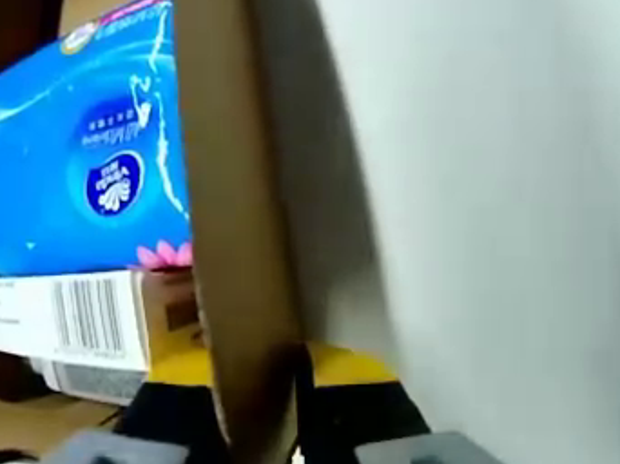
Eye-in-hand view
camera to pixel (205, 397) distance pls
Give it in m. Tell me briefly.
The distance between the lens and pixel (205, 397) is 0.080 metres.
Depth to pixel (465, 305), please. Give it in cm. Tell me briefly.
Looking through the camera, pixel (465, 305) is about 14.1 centimetres away.
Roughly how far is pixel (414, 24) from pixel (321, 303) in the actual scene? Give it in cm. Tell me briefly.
As the crow flies, pixel (414, 24) to pixel (321, 303) is 12.7 centimetres.
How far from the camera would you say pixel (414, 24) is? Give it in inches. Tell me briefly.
The estimated depth of pixel (414, 24) from the camera is 5.9 inches.
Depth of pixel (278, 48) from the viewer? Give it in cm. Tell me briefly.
The distance between the lens and pixel (278, 48) is 15.9 centimetres.
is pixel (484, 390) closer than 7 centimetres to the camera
No
